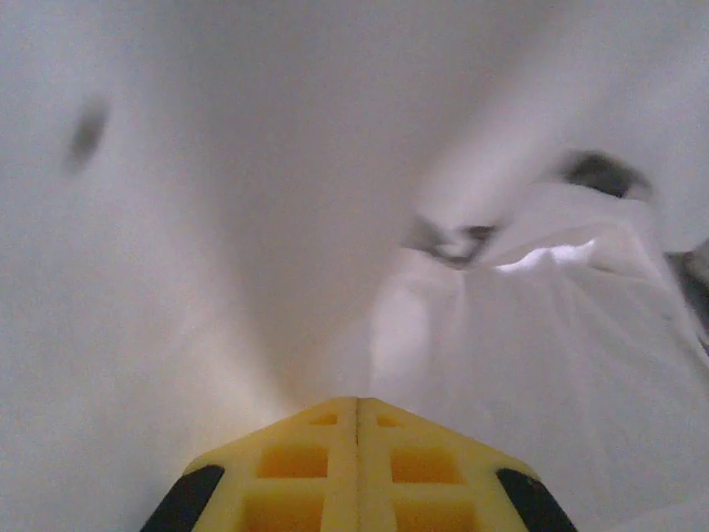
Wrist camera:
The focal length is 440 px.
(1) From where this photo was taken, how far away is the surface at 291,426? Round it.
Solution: roughly 3 in
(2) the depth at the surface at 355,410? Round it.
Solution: roughly 3 in
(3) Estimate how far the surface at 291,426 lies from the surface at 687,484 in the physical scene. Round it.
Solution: roughly 9 in
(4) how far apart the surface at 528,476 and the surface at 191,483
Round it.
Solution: roughly 2 in
